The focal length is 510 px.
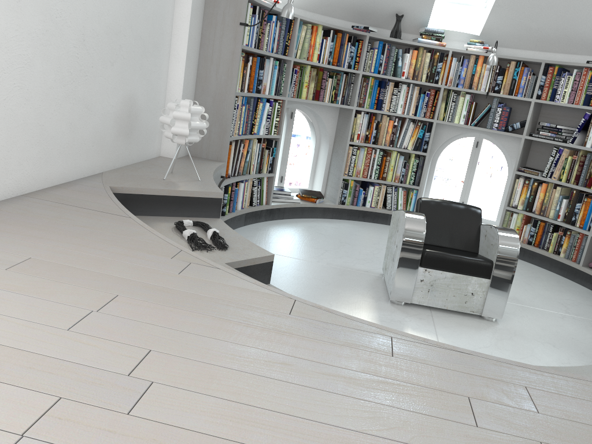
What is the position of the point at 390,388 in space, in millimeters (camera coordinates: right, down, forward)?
(255, 490, 1384)

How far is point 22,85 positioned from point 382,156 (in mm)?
4111

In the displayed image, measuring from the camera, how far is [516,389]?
1.48 meters

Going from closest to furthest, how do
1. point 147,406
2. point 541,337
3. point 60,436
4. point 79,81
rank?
point 60,436 < point 147,406 < point 79,81 < point 541,337

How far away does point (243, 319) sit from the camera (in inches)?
64.1

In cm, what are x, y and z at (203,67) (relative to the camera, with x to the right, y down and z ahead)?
(-76, -114, 421)

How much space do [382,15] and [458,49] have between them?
2.93ft

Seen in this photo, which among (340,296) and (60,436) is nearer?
(60,436)

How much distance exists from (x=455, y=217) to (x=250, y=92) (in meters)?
2.09

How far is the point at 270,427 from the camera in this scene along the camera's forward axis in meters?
1.15

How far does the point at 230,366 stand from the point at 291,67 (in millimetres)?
4023

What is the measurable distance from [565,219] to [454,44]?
7.45 ft

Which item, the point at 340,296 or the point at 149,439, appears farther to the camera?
the point at 340,296

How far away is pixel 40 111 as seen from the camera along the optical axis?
8.39 ft

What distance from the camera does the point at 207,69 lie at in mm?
4206

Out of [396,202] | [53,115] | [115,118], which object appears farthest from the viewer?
[396,202]

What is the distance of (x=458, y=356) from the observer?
64.0 inches

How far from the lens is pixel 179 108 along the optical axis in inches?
136

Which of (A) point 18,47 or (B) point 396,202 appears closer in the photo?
(A) point 18,47

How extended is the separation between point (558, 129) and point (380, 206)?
2.00 m

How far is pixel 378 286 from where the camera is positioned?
13.2 feet

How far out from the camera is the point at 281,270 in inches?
159

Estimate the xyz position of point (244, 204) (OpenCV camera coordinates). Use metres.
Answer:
(-0.50, -0.02, 4.98)
